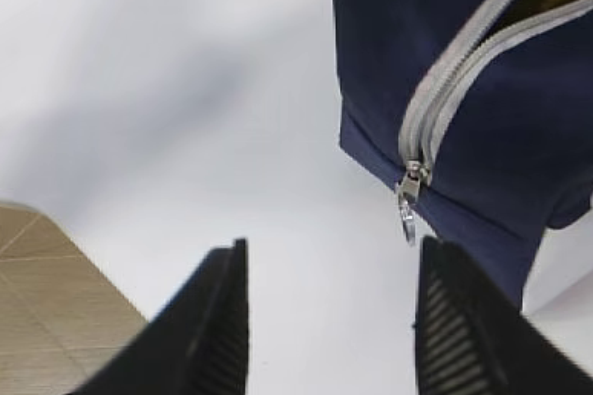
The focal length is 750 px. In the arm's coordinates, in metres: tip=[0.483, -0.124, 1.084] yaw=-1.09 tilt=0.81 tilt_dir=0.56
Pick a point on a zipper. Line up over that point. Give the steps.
Zipper: pixel (435, 101)
Where the gripper would land: (365, 393)
Error right in the picture ≈ 0.029 m
Error up in the picture ≈ 0.074 m
Picture right, in the arm's axes = (cos(yaw), sin(yaw)) = (cos(-1.09), sin(-1.09)) = (0.462, -0.887)
Picture up, in the arm's axes = (-sin(yaw), cos(yaw)) = (0.887, 0.462)
Move = error right * picture right + error up * picture up = 0.029 * (0.462, -0.887) + 0.074 * (0.887, 0.462) = (0.079, 0.008) m
Goal = tip + move = (0.483, -0.124) + (0.079, 0.008) = (0.562, -0.116) m
Length of the move = sqrt(0.079^2 + 0.008^2) = 0.079 m
Lined up already (within 0.02 m)? 0.079 >= 0.02, so no
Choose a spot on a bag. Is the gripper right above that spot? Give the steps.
Bag: pixel (586, 11)
Where the gripper would land: (365, 393)
Error right in the picture ≈ 0.072 m
Error up in the picture ≈ 0.092 m
Picture right, in the arm's axes = (cos(yaw), sin(yaw)) = (cos(-1.09), sin(-1.09)) = (0.462, -0.887)
Picture up, in the arm's axes = (-sin(yaw), cos(yaw)) = (0.887, 0.462)
Move = error right * picture right + error up * picture up = 0.072 * (0.462, -0.887) + 0.092 * (0.887, 0.462) = (0.115, -0.021) m
Goal = tip + move = (0.483, -0.124) + (0.115, -0.021) = (0.598, -0.145) m
Length of the move = sqrt(0.115^2 + (-0.021)^2) = 0.117 m
Lined up (within 0.02 m)? 0.117 >= 0.02, so no
